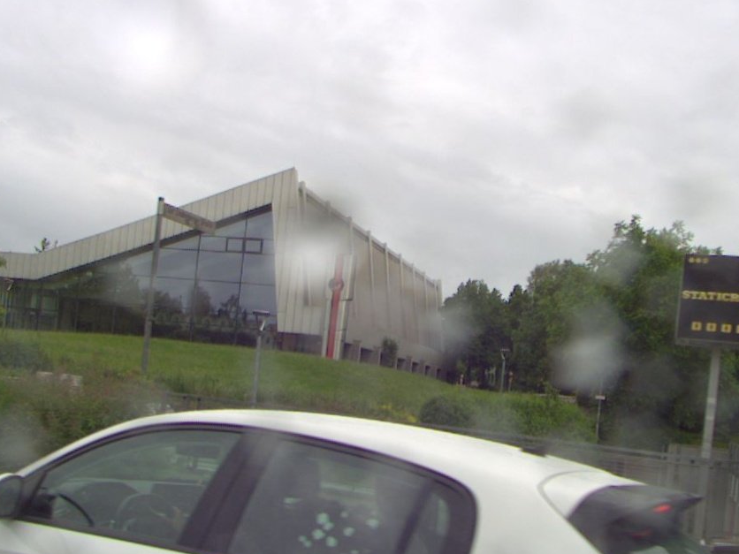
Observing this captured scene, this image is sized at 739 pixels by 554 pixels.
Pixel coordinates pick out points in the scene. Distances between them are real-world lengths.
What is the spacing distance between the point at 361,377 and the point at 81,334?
20.8 metres

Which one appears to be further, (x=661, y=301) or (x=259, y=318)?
(x=661, y=301)

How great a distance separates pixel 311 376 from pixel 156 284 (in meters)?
42.3

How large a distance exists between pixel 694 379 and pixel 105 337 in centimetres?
3751

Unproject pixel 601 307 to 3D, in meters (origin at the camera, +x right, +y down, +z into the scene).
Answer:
(11.38, 1.56, 43.27)

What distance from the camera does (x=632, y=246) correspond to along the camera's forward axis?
46.1 metres

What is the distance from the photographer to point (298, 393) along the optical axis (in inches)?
1599

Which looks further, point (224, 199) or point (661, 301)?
point (224, 199)

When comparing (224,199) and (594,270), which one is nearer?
(594,270)

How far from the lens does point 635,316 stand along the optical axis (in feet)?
148

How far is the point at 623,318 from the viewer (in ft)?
141

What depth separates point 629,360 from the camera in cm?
4412

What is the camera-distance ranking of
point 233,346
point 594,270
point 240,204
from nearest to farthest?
point 594,270, point 233,346, point 240,204

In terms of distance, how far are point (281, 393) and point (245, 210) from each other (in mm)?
29661

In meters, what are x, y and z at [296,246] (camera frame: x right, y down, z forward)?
(-5.40, -2.00, 64.70)

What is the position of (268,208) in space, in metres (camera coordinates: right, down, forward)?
(-7.65, -4.77, 66.68)

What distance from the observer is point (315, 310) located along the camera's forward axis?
6361 centimetres

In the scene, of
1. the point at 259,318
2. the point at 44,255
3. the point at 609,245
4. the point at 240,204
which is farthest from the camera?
the point at 44,255

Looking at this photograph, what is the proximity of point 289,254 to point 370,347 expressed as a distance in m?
14.7

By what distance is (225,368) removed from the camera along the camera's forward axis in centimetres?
5081

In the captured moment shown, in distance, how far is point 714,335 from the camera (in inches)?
419

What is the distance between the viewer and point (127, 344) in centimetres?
5701

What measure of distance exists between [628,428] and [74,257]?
45.1m
